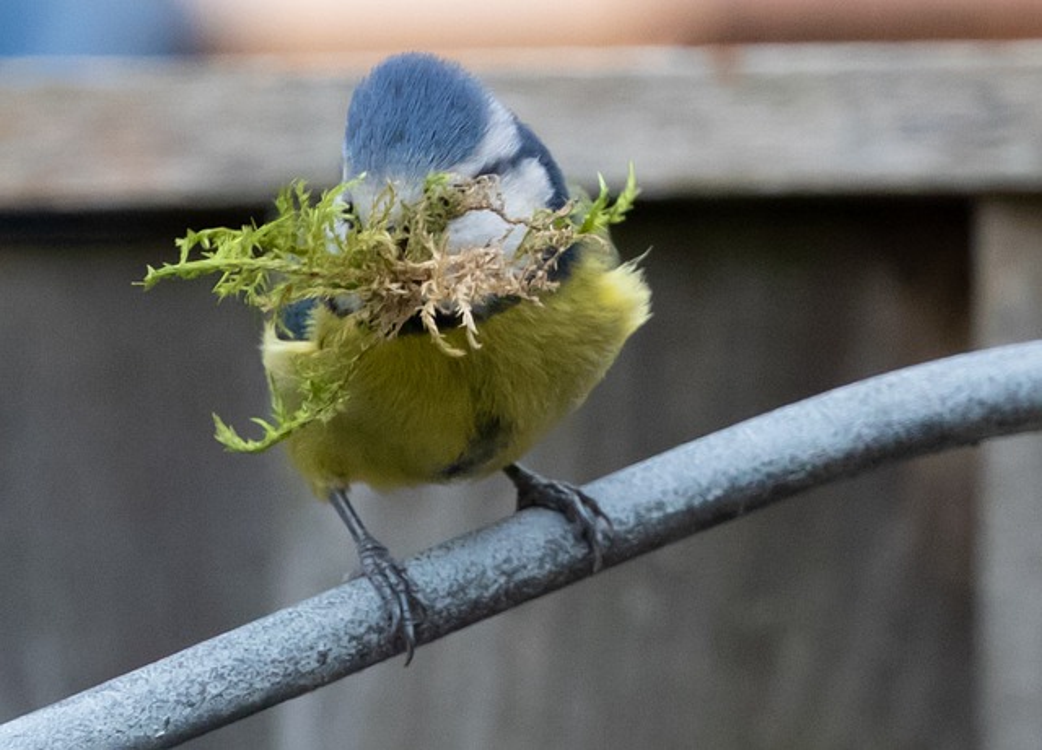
> What's the camera's distance to the bird in cm? Tell me briefly.
30.5cm or so.
> Straight-line distance, the bird at (516,335) to the bundle of moss in beak at (381,270) in cm? Tell me briefly.
It's about 5.0cm.
> Of the two, the bundle of moss in beak and point (108,365), which is closest to the camera? Tell me briefly.
The bundle of moss in beak is closer to the camera.
> How far is point (108,365) to point (749,267) in cm? Tell me briefly.
Straight line: 10.4cm.
> Camera-to-point (919,113) range in cm? Tell me briefly.
Maybe 34.5cm.
